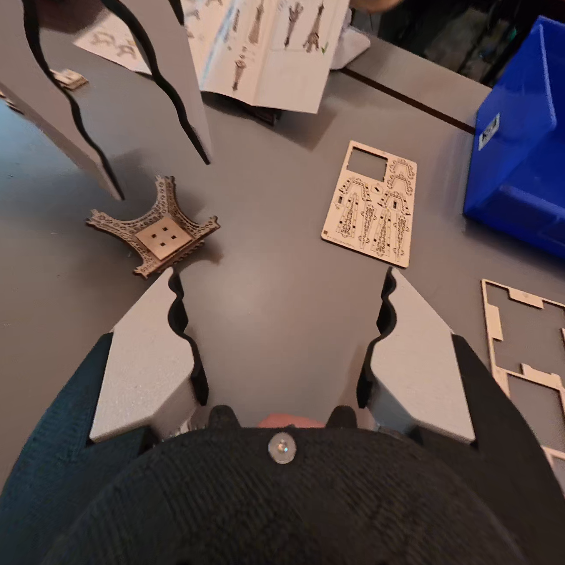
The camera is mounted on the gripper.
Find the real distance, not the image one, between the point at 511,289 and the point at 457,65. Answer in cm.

296.8

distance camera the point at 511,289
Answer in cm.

23.8

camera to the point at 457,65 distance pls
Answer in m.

2.087

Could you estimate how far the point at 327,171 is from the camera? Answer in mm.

280

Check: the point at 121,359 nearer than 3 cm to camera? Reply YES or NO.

NO

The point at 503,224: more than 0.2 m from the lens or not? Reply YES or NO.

YES

